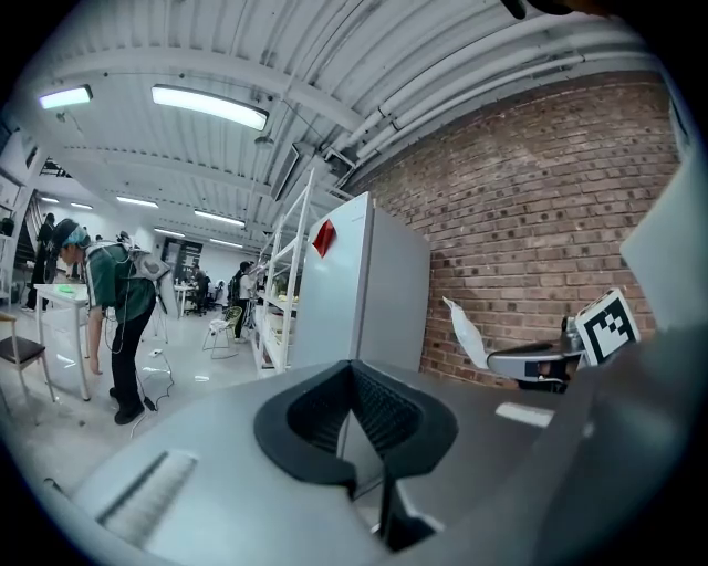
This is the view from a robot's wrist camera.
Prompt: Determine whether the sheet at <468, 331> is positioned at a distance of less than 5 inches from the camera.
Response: no

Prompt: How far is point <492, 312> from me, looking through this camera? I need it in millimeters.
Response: 663

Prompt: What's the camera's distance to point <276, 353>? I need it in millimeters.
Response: 1081

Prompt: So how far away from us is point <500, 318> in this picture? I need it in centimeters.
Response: 62.8

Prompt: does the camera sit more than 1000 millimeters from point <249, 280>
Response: yes

